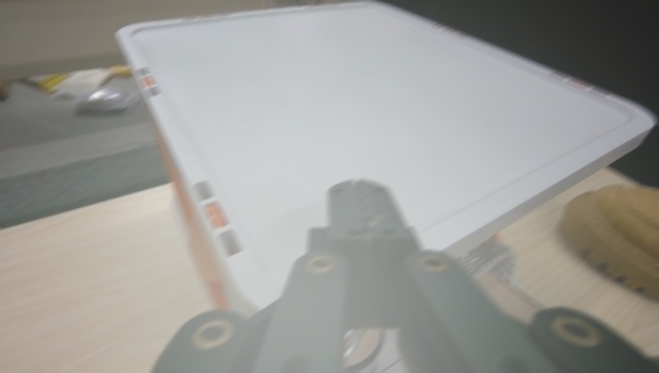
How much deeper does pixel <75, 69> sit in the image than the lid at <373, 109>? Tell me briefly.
Around 1.041 m, I think.

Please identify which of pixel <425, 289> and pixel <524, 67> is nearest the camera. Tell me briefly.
Pixel <425, 289>, by the look of it.

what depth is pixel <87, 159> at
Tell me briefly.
Somewhere near 1.369 m.

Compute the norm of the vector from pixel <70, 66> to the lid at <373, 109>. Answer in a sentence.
That's roughly 1.461 m.

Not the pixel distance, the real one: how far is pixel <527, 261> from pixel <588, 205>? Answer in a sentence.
I get 0.081 m.

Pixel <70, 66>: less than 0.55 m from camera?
nope

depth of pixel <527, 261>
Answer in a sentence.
Its depth is about 0.327 m.

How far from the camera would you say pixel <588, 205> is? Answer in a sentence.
Its depth is about 0.328 m.

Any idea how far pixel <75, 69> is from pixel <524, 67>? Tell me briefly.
Roughly 1.489 m.

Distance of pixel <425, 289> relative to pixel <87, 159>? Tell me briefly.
About 1.654 m, straight-line.

